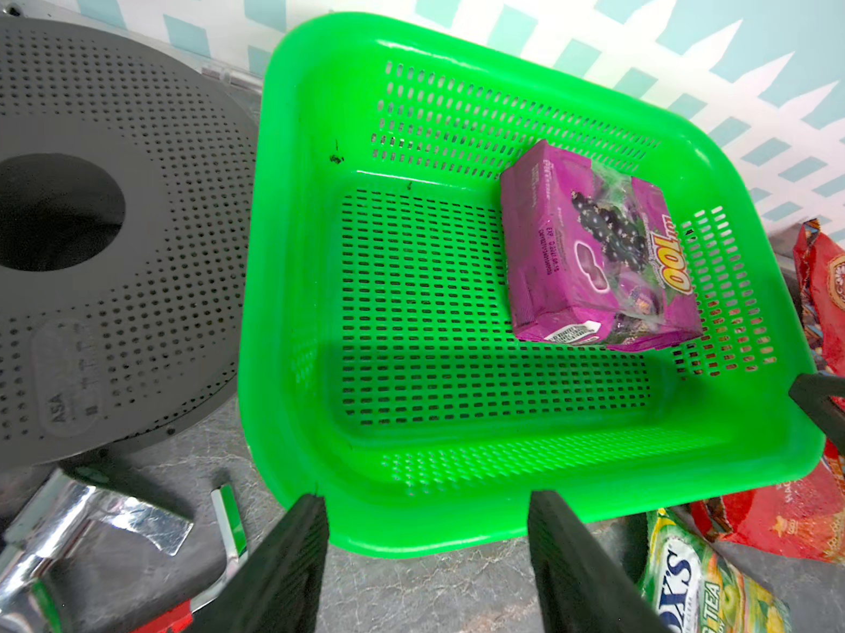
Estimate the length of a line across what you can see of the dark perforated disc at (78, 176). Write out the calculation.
Real size: about 20.0 cm
Edge pixels: (78, 26), (78, 452)
Size in pixels = 452 - 26 = 426 px
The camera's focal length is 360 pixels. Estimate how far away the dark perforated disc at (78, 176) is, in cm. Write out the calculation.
Depth = focal length * real size / size in pixels = 360 * 20.0 / 426 = 16.9 cm
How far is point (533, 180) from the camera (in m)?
0.282
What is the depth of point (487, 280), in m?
0.305
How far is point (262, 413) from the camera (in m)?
0.139
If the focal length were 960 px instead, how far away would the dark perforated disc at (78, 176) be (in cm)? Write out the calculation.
Depth = focal length * real size / size in pixels = 960 * 20.0 / 426 = 45.1 cm
